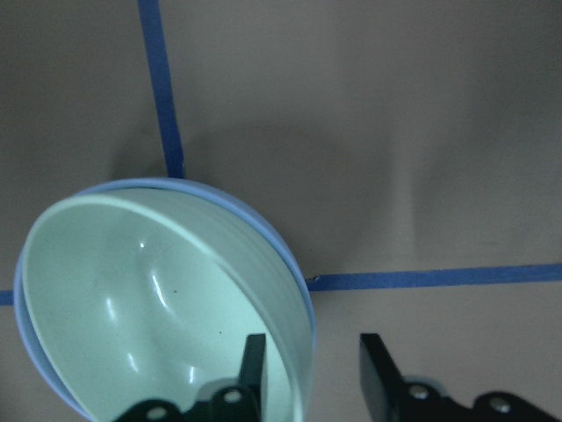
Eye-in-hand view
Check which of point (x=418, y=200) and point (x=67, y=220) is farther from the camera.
It would be point (x=418, y=200).
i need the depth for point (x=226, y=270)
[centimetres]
Roughly 14 centimetres from the viewpoint.
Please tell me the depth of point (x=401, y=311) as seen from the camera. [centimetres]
I'd say 22 centimetres.
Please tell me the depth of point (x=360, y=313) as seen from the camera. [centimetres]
Roughly 23 centimetres.
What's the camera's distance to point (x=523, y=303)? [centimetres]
Roughly 22 centimetres from the viewpoint.
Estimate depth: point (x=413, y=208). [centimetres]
Roughly 20 centimetres from the viewpoint.
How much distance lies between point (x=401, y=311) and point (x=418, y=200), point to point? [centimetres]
I get 6 centimetres.
